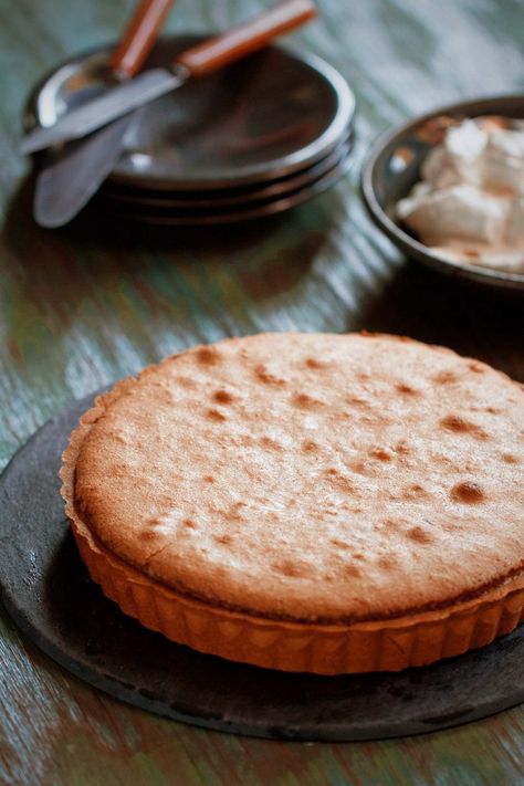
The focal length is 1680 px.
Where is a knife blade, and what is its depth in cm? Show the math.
Location: (77, 174)
Endpoints: (35, 220), (129, 115)
Apparent span = √((129 - 35)² + (220 - 115)²) = 141 px
Physical span ≈ 7.0 cm
Depth = focal length · physical span / apparent span = 1680 · 7.0 / 141 = 83.4 cm
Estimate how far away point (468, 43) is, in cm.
102.1
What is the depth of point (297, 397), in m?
0.677
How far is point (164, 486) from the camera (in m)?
0.639
